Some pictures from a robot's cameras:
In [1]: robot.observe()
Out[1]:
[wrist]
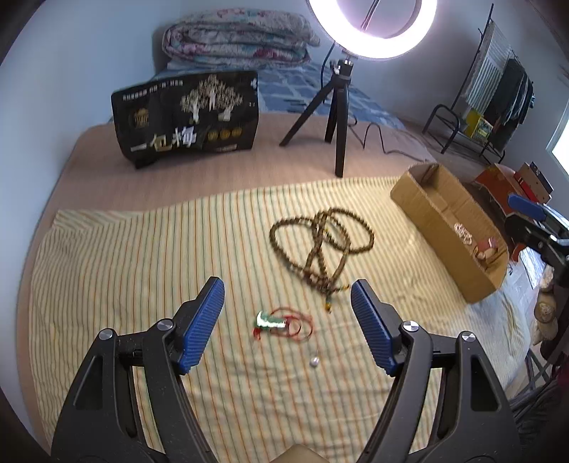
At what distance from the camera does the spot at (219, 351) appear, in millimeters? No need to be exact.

176 mm or so.

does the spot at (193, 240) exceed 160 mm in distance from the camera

Yes

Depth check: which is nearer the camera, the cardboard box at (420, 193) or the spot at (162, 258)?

Closer: the spot at (162, 258)

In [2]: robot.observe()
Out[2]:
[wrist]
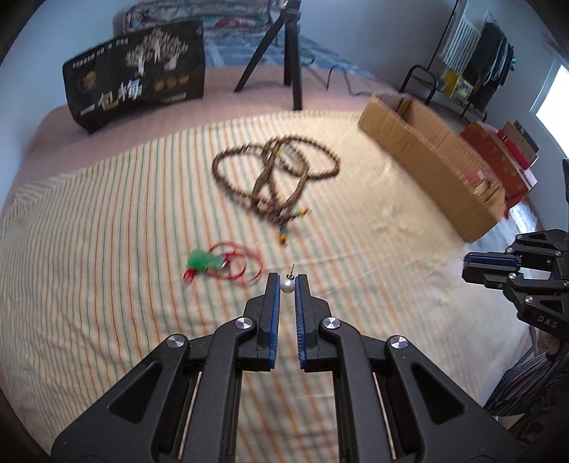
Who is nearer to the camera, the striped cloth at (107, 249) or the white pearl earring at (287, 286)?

The white pearl earring, I think.

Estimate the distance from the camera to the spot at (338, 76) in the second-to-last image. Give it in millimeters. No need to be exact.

Roughly 278 mm from the viewpoint.

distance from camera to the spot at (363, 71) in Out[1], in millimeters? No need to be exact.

Roughly 1343 mm from the viewpoint.

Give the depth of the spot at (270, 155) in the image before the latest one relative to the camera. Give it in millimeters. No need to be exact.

Its depth is about 380 mm.

